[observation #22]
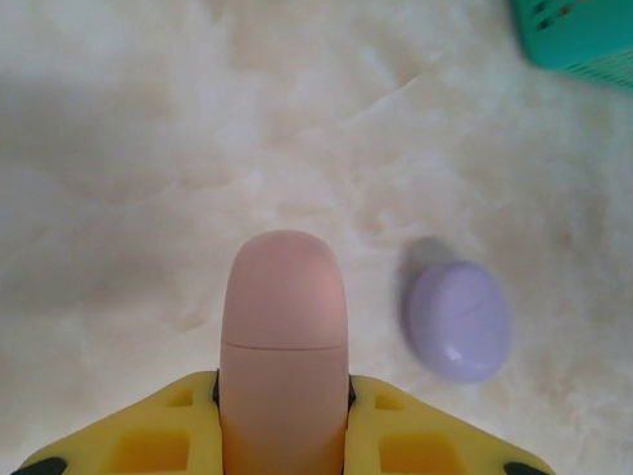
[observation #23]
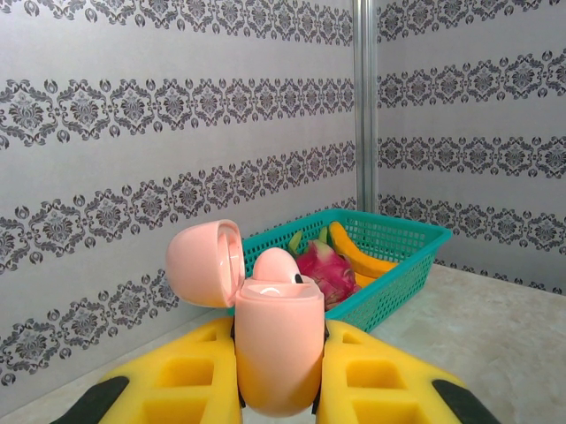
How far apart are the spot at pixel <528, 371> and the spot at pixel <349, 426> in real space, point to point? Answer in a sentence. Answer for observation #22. My estimate is 20.6 centimeters.
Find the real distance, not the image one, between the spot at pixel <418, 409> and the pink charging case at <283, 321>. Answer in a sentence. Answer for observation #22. I get 2.5 centimeters.
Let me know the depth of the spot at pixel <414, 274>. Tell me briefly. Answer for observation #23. Depth: 53.0 centimeters.
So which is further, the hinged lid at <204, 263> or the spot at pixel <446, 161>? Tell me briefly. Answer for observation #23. Farther: the spot at pixel <446, 161>
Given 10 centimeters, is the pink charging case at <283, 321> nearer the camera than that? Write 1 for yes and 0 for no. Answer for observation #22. 1
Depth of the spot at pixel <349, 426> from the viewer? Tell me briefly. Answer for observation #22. Looks like 7.3 centimeters.
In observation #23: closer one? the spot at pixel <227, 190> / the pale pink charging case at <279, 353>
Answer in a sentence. Pretty sure it's the pale pink charging case at <279, 353>.
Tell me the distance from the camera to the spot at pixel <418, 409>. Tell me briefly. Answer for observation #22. Maybe 7.8 centimeters.
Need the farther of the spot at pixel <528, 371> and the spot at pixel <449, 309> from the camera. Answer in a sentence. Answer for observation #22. The more distant is the spot at pixel <528, 371>.
